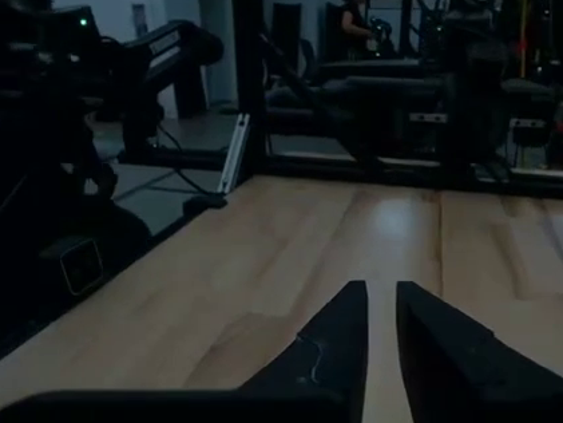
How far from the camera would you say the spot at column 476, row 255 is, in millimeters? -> 484 millimeters
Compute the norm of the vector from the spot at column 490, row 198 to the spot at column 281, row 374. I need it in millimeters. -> 683 millimeters
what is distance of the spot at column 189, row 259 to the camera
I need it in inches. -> 19.8 inches
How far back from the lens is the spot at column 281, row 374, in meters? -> 0.062 meters
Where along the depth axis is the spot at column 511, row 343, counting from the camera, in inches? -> 13.1 inches
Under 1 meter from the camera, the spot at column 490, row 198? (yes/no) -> Yes
